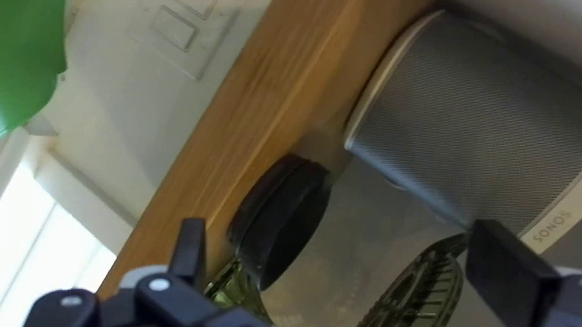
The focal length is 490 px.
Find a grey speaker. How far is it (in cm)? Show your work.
Position in the image: (479, 129)
Opposite edges: (444, 217), (534, 63)
Apparent size = √((534 − 444)² + (217 − 63)²) = 178 px
Physical size ≈ 11.9 cm
Depth = focal length × physical size / apparent size = 490 × 11.9 / 178 = 32.8 cm
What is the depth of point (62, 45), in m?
0.499
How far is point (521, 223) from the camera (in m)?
0.310
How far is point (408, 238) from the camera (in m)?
0.519
